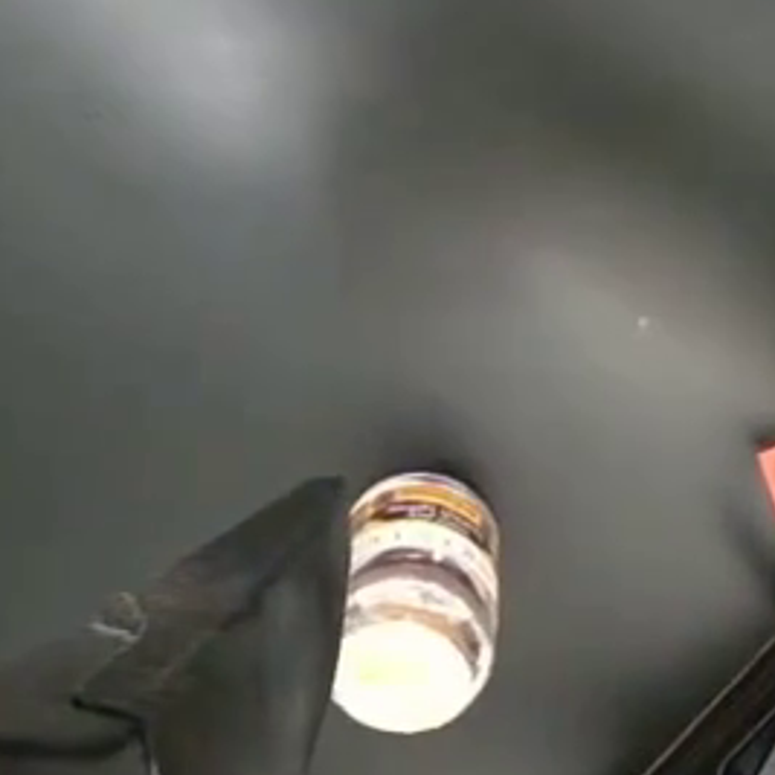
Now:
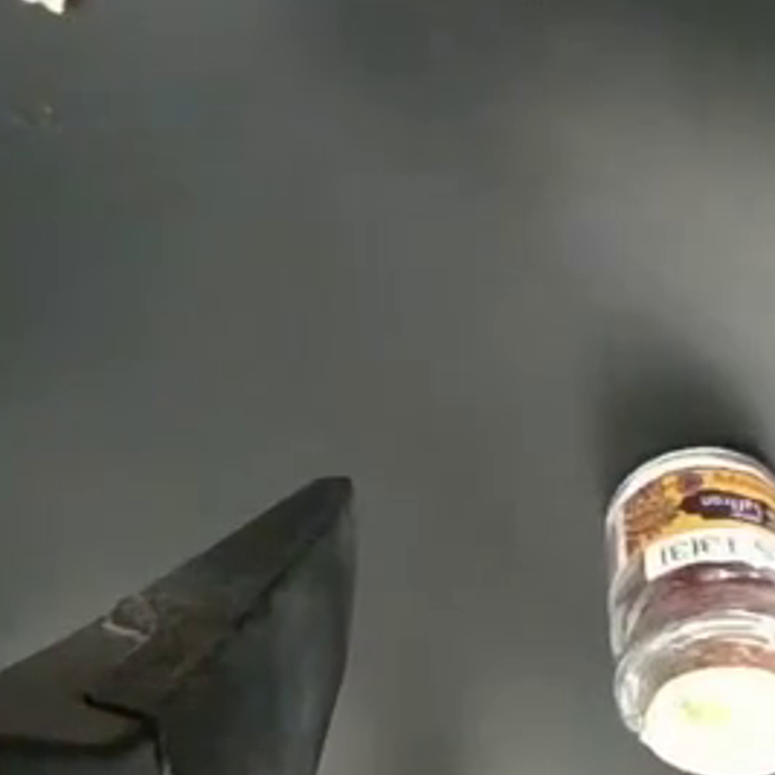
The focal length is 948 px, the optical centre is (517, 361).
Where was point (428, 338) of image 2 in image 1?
[160, 417]
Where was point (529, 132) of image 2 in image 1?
[197, 238]
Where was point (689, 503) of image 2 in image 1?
[379, 515]
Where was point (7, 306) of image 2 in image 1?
out of view
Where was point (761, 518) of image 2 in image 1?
[435, 516]
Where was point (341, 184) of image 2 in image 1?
[63, 302]
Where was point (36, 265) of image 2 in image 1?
out of view
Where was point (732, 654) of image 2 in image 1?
[388, 616]
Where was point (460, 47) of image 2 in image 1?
[129, 183]
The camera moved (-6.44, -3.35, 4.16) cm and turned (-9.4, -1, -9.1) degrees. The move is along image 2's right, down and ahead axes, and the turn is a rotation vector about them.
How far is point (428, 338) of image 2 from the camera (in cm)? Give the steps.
In image 1: (160, 417)
Lens distortion: small
With the camera's turn undone = (160, 417) rotated by (9.4, 1, 9.1) degrees = (184, 206)
Parallax in x = 184 - 428 = -244 px
Pixels from centre = 184 - 517 = -333 px
Depth = (focal length × move right - pixels from centre × move ahead) / parallax = (948 × (-6.44) - (-333) × 4.16) / (-244) = (-6105.12 - (-1385.28)) / (-244) = -4719.84 / (-244) = 19.3 cm
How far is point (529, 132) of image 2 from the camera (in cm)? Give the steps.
In image 1: (197, 238)
Lens distortion: small
With the camera's turn undone = (197, 238) rotated by (9.4, 1, 9.1) degrees = (240, 26)
Parallax in x = 240 - 529 = -289 px
Pixels from centre = 240 - 517 = -277 px
Depth = (focal length × move right - pixels from centre × move ahead) / parallax = (948 × (-6.44) - (-277) × 4.16) / (-289) = (-6105.12 - (-1152.32)) / (-289) = -4952.8 / (-289) = 17.1 cm
